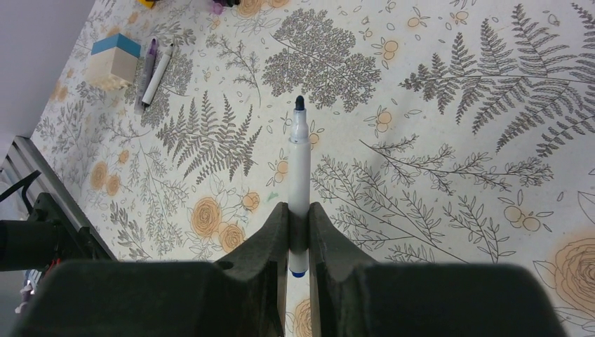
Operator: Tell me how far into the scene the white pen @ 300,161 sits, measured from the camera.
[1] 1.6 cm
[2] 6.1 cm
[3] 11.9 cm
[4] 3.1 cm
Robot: 3
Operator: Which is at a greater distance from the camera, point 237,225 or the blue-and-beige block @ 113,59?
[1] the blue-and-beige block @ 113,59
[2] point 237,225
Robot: 1
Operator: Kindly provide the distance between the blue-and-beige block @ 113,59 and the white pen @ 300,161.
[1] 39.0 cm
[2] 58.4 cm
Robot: 1
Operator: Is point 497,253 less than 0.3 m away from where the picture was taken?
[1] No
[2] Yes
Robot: 2
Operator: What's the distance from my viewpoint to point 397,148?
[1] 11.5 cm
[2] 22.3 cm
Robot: 2
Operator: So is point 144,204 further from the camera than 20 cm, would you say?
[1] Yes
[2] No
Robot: 1
